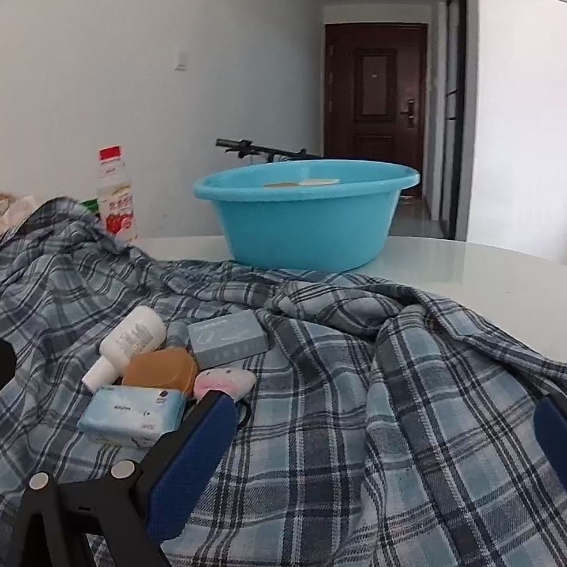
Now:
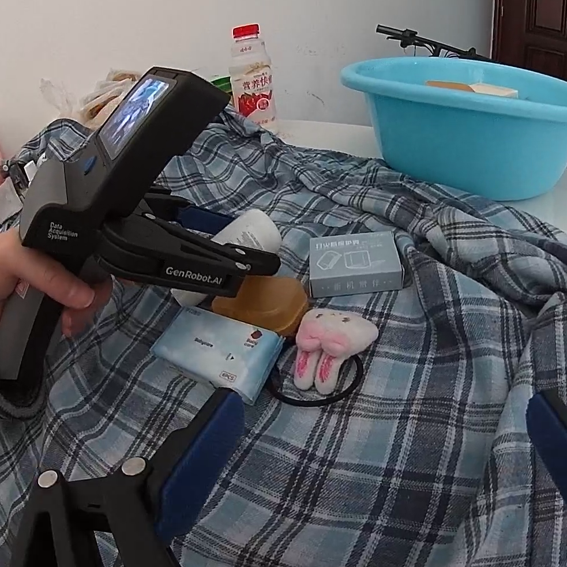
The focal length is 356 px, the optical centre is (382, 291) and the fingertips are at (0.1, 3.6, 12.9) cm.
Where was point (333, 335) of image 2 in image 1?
[222, 382]
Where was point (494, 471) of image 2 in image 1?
[372, 444]
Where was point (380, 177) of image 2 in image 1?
[234, 273]
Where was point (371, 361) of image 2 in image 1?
[256, 403]
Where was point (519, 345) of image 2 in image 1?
[368, 362]
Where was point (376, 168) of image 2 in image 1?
[230, 266]
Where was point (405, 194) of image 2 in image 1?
[256, 281]
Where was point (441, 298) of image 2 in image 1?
[298, 343]
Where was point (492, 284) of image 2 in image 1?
[335, 326]
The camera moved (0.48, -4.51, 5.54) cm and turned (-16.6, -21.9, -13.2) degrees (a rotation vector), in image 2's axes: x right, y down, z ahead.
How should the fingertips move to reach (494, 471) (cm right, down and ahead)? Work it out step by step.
Same point in image 1: (372, 444)
Lens distortion: too large to triangulate
Depth by eye ~ 13.4 cm
Right of the camera ~ 4.8 cm
Down from the camera ~ 7.8 cm
Offset = (right, down, depth) - fingertips = (4.8, 7.8, 13.4) - (0.1, 3.6, 12.9) = (4.7, 4.2, 0.5) cm
Between the fingers? no
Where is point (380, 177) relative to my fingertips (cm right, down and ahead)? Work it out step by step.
Same point in image 1: (234, 273)
Lens distortion: small
Corrected for the turn = (234, 273) rotated by (16.6, 21.9, 13.2) degrees = (393, 152)
Disparity in y = 152 - 177 = -25 px
Pixels from centre = 152 - 291 = -139 px
Depth = (focal length * move down - pixels from centre * move ahead) / disparity = (356 * (-4.51) - (-139) * 5.54) / (-25) = (-1605.56 - (-770.06)) / (-25) = -835.5 / (-25) = 33.4 cm
Right of the camera ~ -0.2 cm
Down from the camera ~ -11.0 cm
Offset = (right, down, depth) - fingertips = (-0.2, -11.0, 33.4) - (0.1, 3.6, 12.9) = (-0.3, -14.6, 20.5) cm
Between the fingers? no
